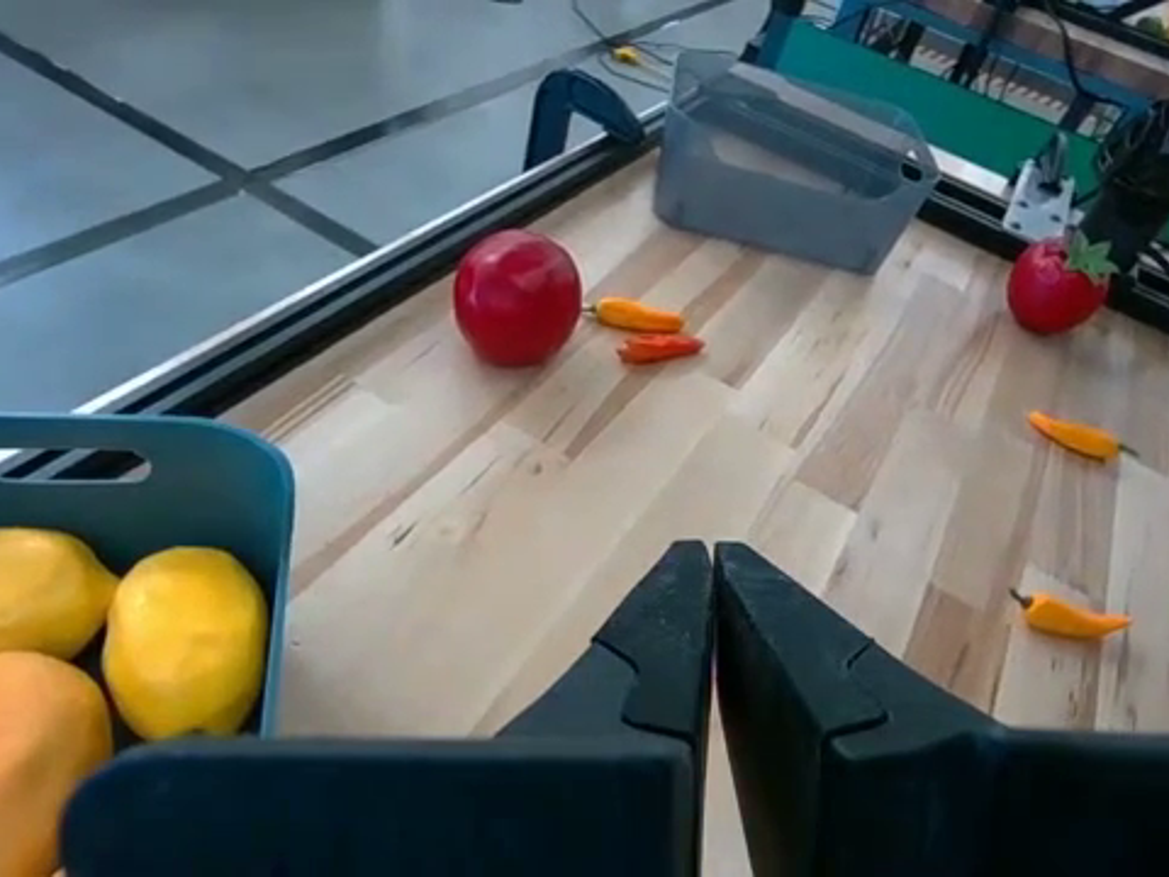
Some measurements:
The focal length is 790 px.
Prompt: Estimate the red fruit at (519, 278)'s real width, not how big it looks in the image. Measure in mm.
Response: 65 millimeters

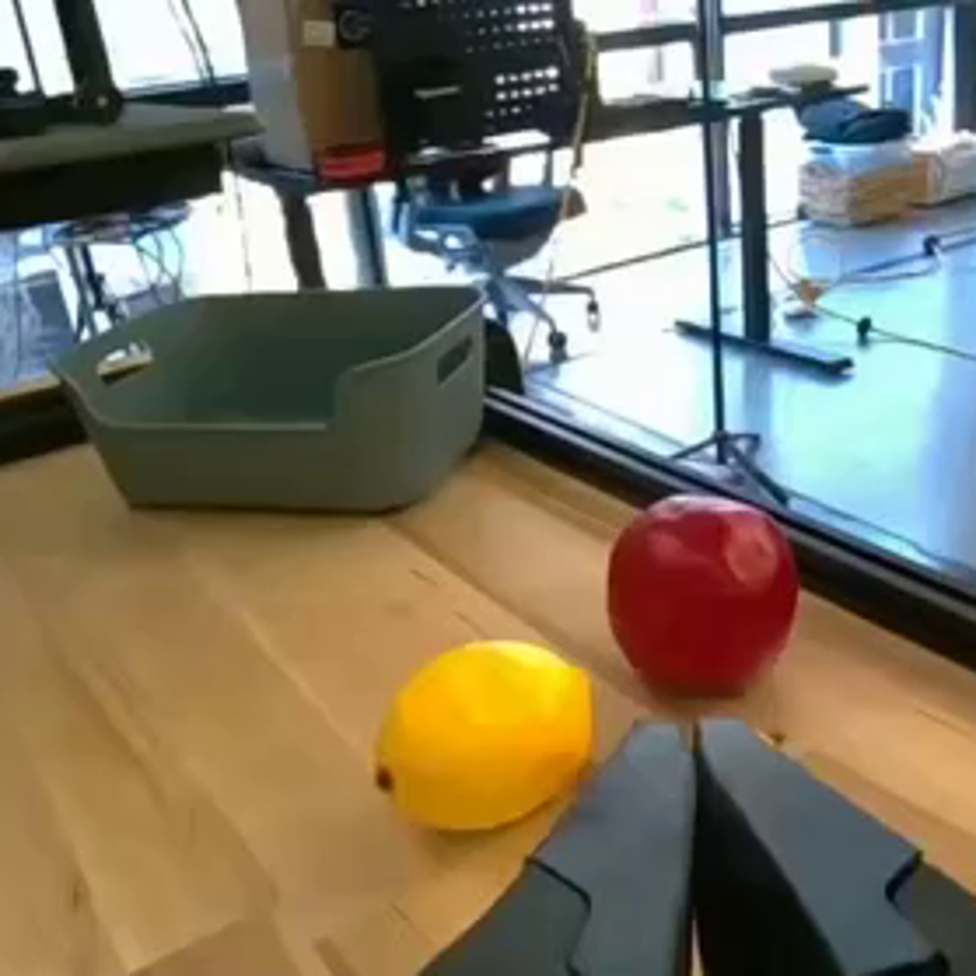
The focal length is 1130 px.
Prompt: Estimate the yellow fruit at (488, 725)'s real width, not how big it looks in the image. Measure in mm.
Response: 61 millimeters

